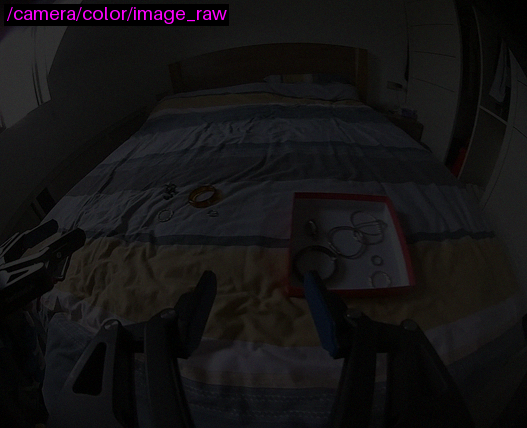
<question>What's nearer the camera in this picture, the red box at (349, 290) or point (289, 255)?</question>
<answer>the red box at (349, 290)</answer>
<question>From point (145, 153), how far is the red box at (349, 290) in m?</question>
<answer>0.916m</answer>
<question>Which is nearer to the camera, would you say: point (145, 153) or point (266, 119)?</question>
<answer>point (145, 153)</answer>
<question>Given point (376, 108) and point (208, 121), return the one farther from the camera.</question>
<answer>point (376, 108)</answer>
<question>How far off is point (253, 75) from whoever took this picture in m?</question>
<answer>1.448m</answer>
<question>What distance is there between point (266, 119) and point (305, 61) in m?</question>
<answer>1.027m</answer>
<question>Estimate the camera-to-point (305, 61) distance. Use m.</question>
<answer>1.305m</answer>
